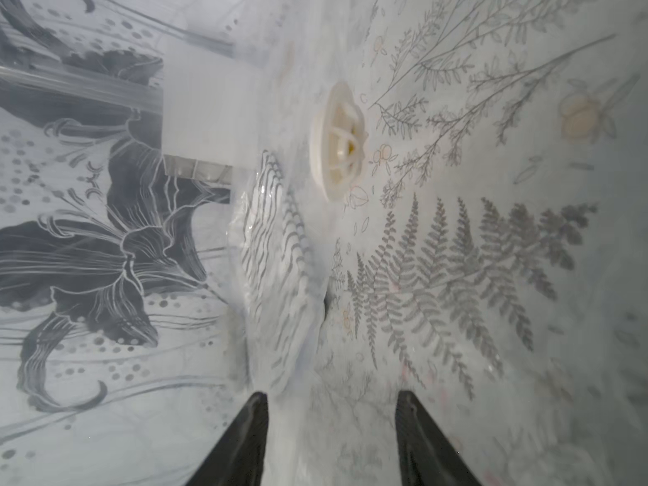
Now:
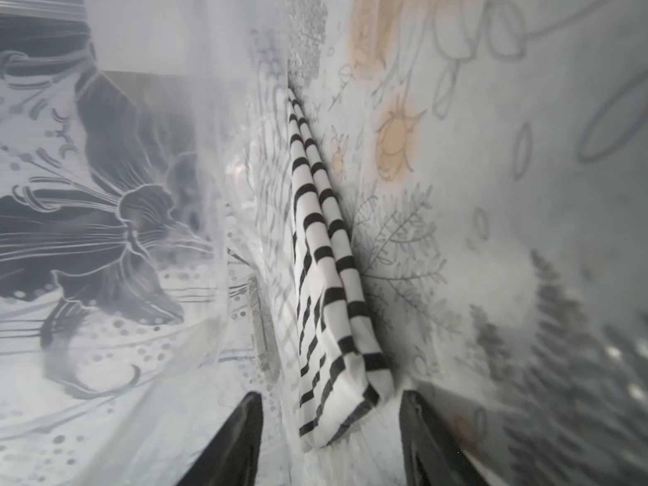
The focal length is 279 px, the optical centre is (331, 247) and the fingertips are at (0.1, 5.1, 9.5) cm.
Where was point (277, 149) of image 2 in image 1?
[276, 217]
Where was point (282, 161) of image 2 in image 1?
[279, 224]
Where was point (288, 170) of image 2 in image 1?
[283, 227]
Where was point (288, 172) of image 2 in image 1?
[283, 228]
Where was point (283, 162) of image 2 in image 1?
[280, 225]
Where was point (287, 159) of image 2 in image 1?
[282, 224]
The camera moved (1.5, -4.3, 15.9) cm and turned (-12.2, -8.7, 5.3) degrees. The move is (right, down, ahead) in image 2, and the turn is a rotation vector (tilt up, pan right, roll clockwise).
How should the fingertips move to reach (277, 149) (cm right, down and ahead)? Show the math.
In image 1: (276, 217)
Lens distortion: small
With the camera's turn undone = (276, 217) rotated by (12.2, 8.7, -5.3) degrees = (312, 159)
Parallax in x = 312 - 277 = 35 px
Pixels from centre = 312 - 331 = -19 px
Depth = (focal length · move right - pixels from centre · move ahead) / parallax = (279 · 1.5 - (-19) · 15.9) / 35 = (418.5 - (-302.1)) / 35 = 720.6 / 35 = 20.6 cm
Right of the camera ≈ -4.0 cm
Down from the camera ≈ -6.8 cm
Offset = (right, down, depth) - fingertips = (-4.0, -6.8, 20.6) - (0.1, 5.1, 9.5) = (-4.1, -11.9, 11.1) cm
Would the fingertips close on that exact spot? no
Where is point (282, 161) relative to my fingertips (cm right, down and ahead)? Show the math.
In image 1: (279, 224)
Lens distortion: small
With the camera's turn undone = (279, 224) rotated by (12.2, 8.7, -5.3) degrees = (316, 166)
Parallax in x = 316 - 282 = 34 px
Pixels from centre = 316 - 331 = -15 px
Depth = (focal length · move right - pixels from centre · move ahead) / parallax = (279 · 1.5 - (-15) · 15.9) / 34 = (418.5 - (-238.5)) / 34 = 657 / 34 = 19.3 cm
Right of the camera ≈ -3.4 cm
Down from the camera ≈ -5.5 cm
Offset = (right, down, depth) - fingertips = (-3.4, -5.5, 19.3) - (0.1, 5.1, 9.5) = (-3.5, -10.6, 9.8) cm
Would the fingertips close on that exact spot? no
